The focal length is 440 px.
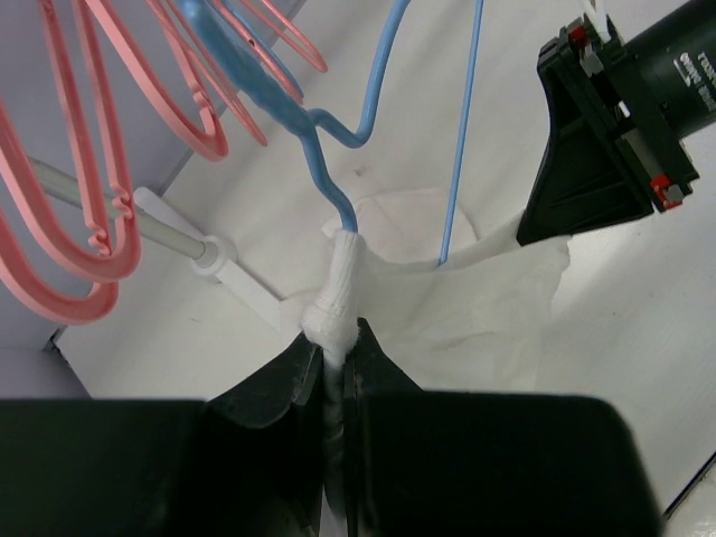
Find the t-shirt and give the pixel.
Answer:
(476, 319)

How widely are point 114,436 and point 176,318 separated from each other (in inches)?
24.19

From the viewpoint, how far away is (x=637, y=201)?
0.770 ft

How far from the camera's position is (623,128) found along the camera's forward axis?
0.210m

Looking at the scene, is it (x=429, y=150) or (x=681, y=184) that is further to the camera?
(x=429, y=150)

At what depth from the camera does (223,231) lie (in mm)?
604

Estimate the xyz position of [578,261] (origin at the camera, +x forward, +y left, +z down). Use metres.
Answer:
(0.427, -0.221, -0.014)

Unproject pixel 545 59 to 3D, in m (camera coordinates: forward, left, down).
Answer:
(0.208, -0.092, -0.104)

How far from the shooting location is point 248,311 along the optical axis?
55.8cm

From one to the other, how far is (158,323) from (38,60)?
343 millimetres

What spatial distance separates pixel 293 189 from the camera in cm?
57.5

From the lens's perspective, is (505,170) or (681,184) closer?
(681,184)

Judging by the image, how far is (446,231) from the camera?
0.468m

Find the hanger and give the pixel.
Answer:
(321,176)

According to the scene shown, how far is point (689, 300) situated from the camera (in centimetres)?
38.6

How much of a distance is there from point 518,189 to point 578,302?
0.435 feet

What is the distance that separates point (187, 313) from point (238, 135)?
0.265 metres

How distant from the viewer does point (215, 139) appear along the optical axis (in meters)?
0.262

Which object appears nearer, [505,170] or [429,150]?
[505,170]
